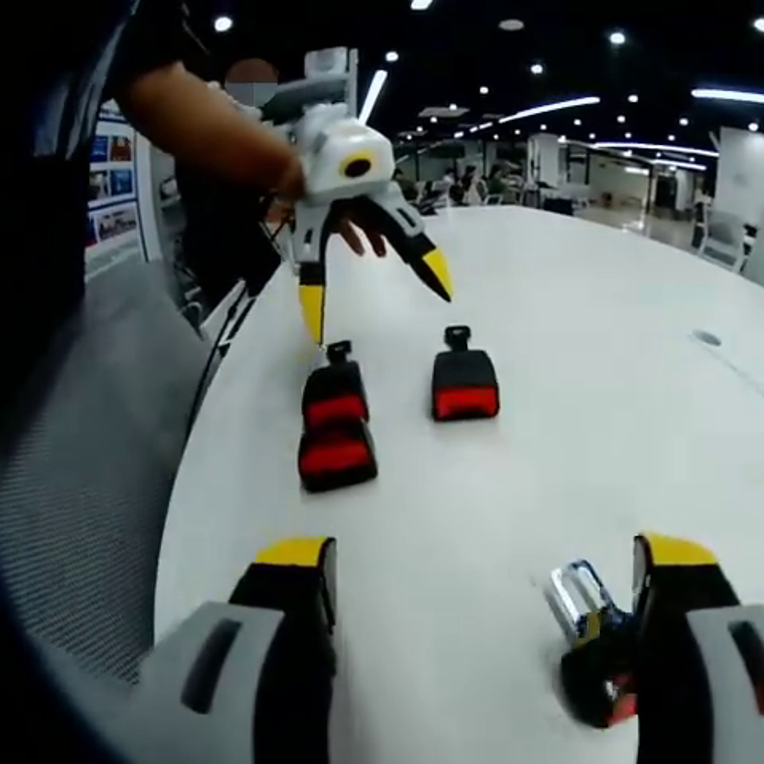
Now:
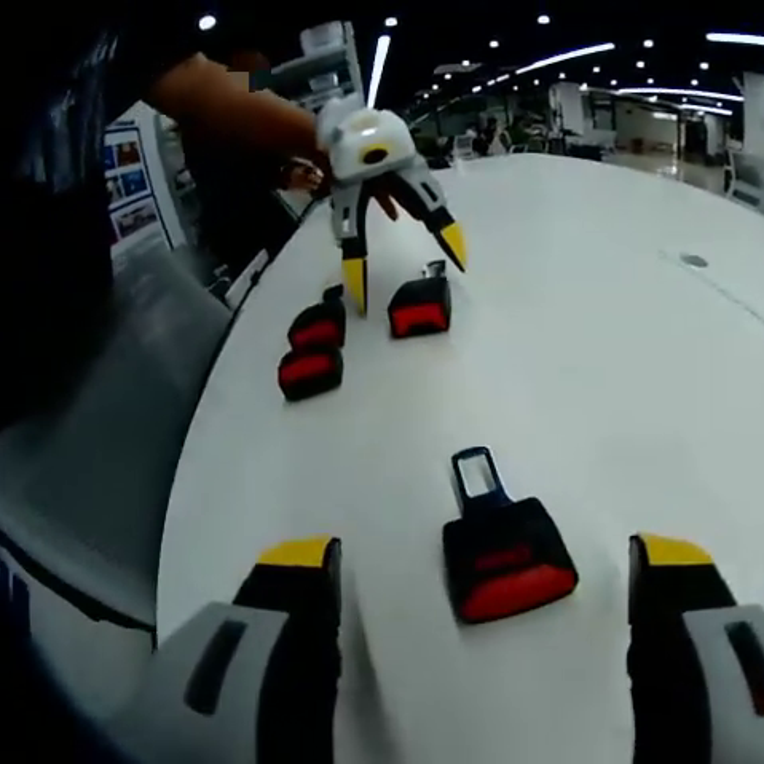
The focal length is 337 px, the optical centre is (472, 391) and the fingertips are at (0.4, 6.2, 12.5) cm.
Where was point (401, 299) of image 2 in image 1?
[441, 380]
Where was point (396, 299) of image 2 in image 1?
[436, 379]
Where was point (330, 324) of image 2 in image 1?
[354, 399]
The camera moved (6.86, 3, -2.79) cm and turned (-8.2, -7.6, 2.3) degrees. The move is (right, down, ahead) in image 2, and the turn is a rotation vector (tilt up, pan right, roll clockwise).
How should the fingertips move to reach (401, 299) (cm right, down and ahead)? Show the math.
In image 1: (441, 380)
Lens distortion: small
With the camera's turn undone = (441, 380) rotated by (8.2, 7.6, -2.3) degrees = (484, 332)
Parallax in x = 484 − 401 = 83 px
Pixels from centre = 484 − 472 = 12 px
Depth = (focal length × move right − pixels from centre × move ahead) ÷ parallax = (337 × 6.86 − 12 × (-2.79)) ÷ 83 = (2311.82 − (-33.48)) ÷ 83 = 2345.3 ÷ 83 = 28.3 cm
Right of the camera ≈ -6.2 cm
Down from the camera ≈ -8.0 cm
From the fingertips = (right, down, depth) − fingertips = (-6.2, -8.0, 28.3) − (0.4, 6.2, 12.5) = (-6.6, -14.2, 15.8) cm
Between the fingers? no
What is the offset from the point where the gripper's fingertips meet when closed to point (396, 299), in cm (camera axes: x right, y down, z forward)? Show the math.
In image 1: (436, 379)
Lens distortion: small
With the camera's turn undone = (436, 379) rotated by (8.2, 7.6, -2.3) degrees = (479, 331)
Parallax in x = 479 − 396 = 83 px
Pixels from centre = 479 − 472 = 7 px
Depth = (focal length × move right − pixels from centre × move ahead) ÷ parallax = (337 × 6.86 − 7 × (-2.79)) ÷ 83 = (2311.82 − (-19.53)) ÷ 83 = 2331.35 ÷ 83 = 28.1 cm
Right of the camera ≈ -6.6 cm
Down from the camera ≈ -8.0 cm
From the fingertips = (right, down, depth) − fingertips = (-6.6, -8.0, 28.1) − (0.4, 6.2, 12.5) = (-7.0, -14.2, 15.6) cm
Between the fingers? no
